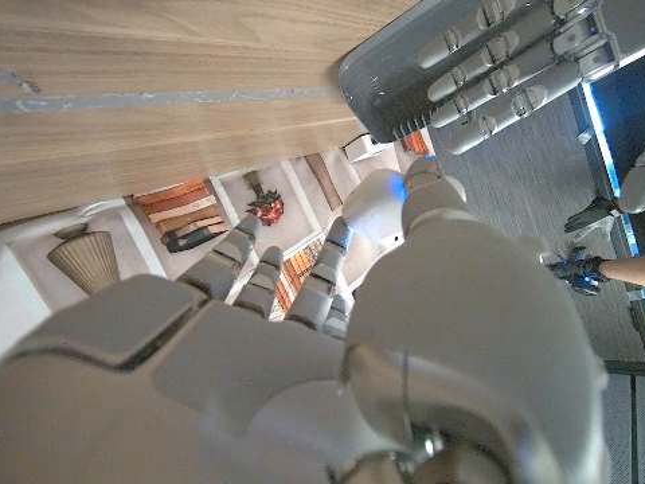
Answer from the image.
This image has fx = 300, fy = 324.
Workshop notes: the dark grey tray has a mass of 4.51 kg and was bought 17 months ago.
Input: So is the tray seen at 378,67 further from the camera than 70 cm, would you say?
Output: No
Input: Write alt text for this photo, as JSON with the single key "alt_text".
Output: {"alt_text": "Close view of grey robot hands near a wooden surface, a dark grey tray and a sheet printed with pictures of household objects."}
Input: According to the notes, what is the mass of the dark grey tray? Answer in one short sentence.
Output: The dark grey tray has a mass of 4.51 kg.
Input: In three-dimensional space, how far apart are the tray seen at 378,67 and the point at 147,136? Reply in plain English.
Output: My estimate is 30.8 cm.
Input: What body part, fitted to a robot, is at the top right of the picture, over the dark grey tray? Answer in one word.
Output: Hand
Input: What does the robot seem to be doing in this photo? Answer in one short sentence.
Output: It seems to be reaching for or handling a small white object beside a wooden surface.
